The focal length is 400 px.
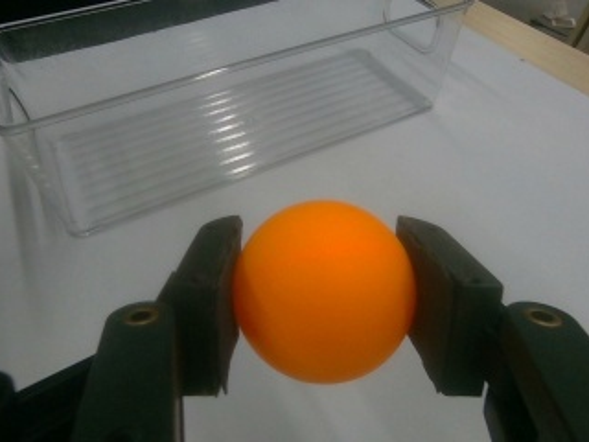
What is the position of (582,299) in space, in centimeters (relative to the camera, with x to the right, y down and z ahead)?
(13.9, 3.8, 19.6)

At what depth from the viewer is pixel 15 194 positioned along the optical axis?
0.756 feet

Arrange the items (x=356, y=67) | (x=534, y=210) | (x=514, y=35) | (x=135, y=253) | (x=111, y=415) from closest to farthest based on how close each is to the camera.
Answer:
(x=111, y=415) → (x=135, y=253) → (x=534, y=210) → (x=356, y=67) → (x=514, y=35)

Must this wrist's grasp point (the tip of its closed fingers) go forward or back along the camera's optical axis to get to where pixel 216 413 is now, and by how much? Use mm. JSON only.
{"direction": "forward", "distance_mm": 48}

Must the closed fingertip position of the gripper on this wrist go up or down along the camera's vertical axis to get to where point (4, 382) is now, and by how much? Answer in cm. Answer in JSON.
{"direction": "down", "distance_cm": 1.7}

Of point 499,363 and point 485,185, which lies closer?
point 499,363

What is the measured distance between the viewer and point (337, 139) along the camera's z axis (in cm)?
26.3

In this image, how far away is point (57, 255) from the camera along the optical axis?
20.6 centimetres

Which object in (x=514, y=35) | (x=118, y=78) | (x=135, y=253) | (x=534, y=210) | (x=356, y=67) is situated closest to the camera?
(x=135, y=253)

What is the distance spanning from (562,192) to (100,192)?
272 mm

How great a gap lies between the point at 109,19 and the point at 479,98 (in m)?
0.253

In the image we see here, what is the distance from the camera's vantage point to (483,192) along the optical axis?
238mm

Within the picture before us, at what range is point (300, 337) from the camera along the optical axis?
69 millimetres

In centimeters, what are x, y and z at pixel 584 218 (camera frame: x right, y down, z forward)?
(16.2, -0.2, 22.7)

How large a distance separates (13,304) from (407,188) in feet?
0.711

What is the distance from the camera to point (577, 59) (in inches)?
14.70

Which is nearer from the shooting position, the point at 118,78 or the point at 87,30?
the point at 87,30

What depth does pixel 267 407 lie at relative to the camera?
0.162 metres

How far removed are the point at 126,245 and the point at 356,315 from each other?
0.175 meters

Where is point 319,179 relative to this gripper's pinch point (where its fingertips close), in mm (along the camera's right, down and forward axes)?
(9, -31, 130)

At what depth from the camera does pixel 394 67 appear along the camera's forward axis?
0.786 ft

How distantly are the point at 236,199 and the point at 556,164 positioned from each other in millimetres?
201

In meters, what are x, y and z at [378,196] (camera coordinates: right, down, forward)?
(0.049, -0.015, 0.235)

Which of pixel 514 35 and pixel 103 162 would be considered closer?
pixel 103 162

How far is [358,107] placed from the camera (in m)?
0.281

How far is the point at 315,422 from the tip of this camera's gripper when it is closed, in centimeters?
8.8

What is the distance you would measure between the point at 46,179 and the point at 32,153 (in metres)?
0.018
